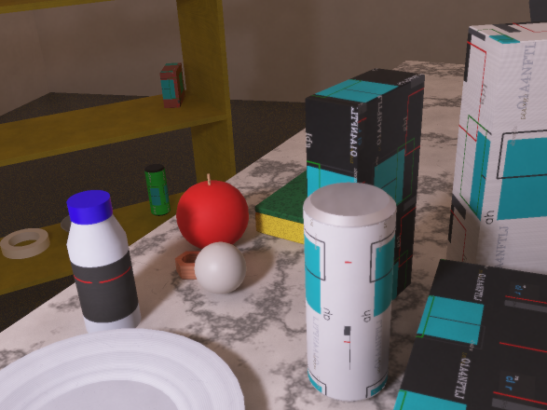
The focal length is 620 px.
**Distance from camera to the ball at [220, 267] minus distance to the can at [348, 288]: what is it? A rough figure will do.**
0.13 metres

**Distance from camera to the spot at [301, 138] minus distance to the spot at [332, 266]: what is it? A rough figure will do.**
0.49 metres

**Distance from camera to the spot at [489, 271] minus distance to the spot at [380, 293]: what is it? A rough figure will do.**
0.06 metres

**Distance from camera to the bottle at [102, 264] minus distance to the spot at [353, 293]: what is it? A rough figure will do.**
0.08 metres

**Distance from camera to the spot at [213, 177] minus distance to the spot at [312, 224]: what is it? A rough figure will do.**
1.32 metres

**How far is it from the spot at [380, 293] over to the bottle at [102, 264]? A rough figure will do.**
0.20 metres

